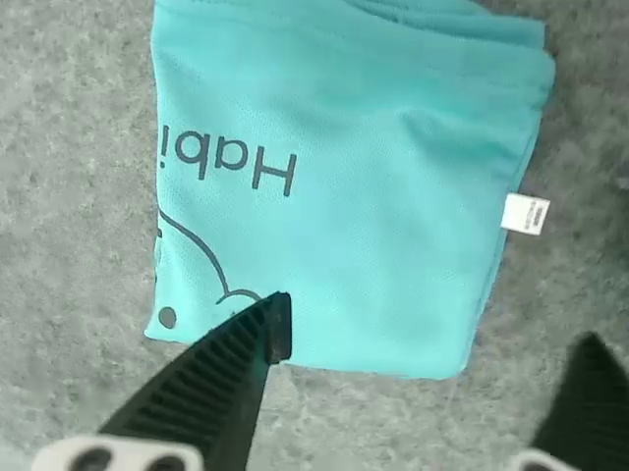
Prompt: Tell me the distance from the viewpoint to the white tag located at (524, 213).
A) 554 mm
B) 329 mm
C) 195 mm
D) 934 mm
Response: C

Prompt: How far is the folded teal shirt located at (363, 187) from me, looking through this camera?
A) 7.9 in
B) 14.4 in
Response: A

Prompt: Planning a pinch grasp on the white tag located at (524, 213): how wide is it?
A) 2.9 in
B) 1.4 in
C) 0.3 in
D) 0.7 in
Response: D

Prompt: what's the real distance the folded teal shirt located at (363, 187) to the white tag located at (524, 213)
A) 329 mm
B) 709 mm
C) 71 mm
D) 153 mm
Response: C

